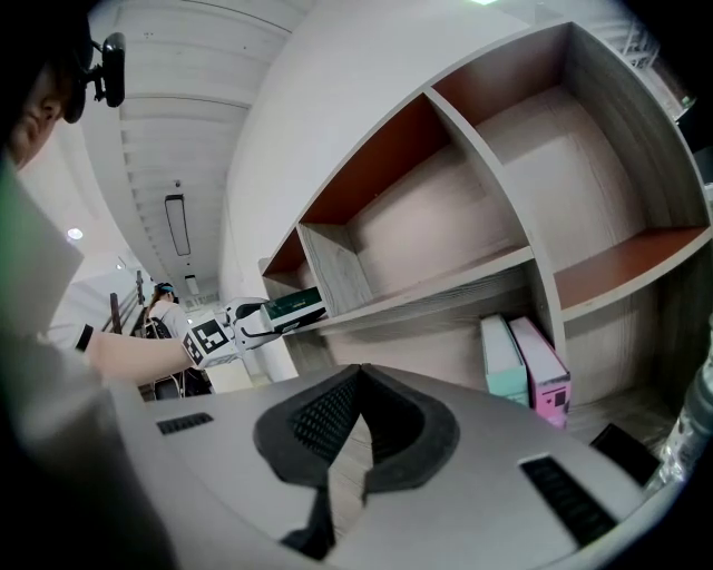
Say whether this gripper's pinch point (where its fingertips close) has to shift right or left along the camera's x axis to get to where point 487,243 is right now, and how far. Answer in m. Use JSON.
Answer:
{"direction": "right", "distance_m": 0.214}

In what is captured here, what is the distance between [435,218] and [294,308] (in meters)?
0.365

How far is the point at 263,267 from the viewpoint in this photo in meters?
0.544

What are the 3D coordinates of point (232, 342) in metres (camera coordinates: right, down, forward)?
(-0.231, 0.110, 0.256)

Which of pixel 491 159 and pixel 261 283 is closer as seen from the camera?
pixel 491 159

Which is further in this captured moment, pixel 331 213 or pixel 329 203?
pixel 331 213

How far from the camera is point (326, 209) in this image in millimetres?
323

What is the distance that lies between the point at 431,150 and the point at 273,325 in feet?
1.532

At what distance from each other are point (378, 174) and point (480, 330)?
33.5cm

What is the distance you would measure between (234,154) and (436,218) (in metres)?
2.021

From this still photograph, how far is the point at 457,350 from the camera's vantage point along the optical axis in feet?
0.958

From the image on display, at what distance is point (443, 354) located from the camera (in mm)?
312

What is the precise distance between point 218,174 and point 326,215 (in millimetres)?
2216

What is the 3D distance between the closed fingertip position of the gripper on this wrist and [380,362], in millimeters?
368

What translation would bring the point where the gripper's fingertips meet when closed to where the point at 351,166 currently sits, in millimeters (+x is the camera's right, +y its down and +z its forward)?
(-4, -231, 122)

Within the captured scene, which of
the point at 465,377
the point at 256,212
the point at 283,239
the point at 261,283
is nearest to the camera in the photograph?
the point at 465,377

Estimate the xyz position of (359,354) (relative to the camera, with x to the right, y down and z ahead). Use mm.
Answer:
(1, 218, 483)

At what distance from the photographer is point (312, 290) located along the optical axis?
1.486ft

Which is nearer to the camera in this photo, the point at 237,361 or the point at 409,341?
the point at 409,341

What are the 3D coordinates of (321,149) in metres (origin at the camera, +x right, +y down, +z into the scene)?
(-0.115, -0.407, 0.431)

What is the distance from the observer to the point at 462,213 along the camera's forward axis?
245mm

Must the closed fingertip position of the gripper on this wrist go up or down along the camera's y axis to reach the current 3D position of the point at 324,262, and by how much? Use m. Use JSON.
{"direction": "up", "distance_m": 0.094}

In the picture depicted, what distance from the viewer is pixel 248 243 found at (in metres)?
1.050

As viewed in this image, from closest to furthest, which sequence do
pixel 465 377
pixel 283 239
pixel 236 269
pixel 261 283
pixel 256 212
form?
1. pixel 465 377
2. pixel 283 239
3. pixel 256 212
4. pixel 261 283
5. pixel 236 269

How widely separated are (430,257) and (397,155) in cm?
18.8

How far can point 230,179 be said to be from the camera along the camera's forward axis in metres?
1.360

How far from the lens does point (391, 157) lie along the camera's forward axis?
23.5cm
